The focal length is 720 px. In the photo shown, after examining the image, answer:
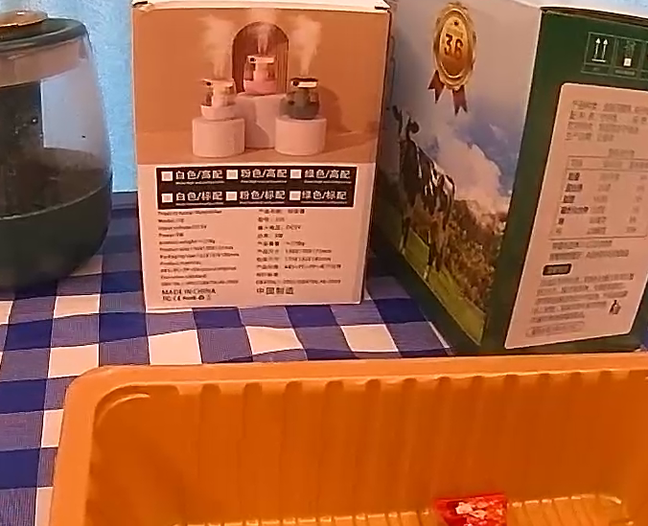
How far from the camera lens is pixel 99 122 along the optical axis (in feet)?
1.448

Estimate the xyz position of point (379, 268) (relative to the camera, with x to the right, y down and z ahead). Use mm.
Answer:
(37, 3, 487)

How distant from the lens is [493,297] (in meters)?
0.372

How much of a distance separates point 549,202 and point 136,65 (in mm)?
222

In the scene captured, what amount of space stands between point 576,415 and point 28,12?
0.392 meters

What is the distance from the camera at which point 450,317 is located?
41.5 cm

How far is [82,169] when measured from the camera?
1.418 feet

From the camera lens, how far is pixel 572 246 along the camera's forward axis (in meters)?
0.369

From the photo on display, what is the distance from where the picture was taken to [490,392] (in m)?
0.286

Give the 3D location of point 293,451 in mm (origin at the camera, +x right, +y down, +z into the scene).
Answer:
(-12, 75, 279)

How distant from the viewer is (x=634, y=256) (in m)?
0.386

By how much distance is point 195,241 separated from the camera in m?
0.412

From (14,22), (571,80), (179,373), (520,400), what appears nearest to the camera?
(179,373)

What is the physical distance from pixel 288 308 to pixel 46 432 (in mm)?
170

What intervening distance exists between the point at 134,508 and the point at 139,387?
4.6 centimetres

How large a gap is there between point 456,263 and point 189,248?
0.153 metres

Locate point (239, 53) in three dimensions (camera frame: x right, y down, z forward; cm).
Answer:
(-4.3, -11.1, 36.4)

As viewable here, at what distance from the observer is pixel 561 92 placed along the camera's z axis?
321mm

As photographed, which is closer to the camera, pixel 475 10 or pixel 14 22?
pixel 475 10

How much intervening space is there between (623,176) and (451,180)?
96mm

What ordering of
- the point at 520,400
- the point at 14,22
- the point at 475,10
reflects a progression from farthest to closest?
the point at 14,22
the point at 475,10
the point at 520,400

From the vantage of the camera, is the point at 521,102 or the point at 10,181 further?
the point at 10,181
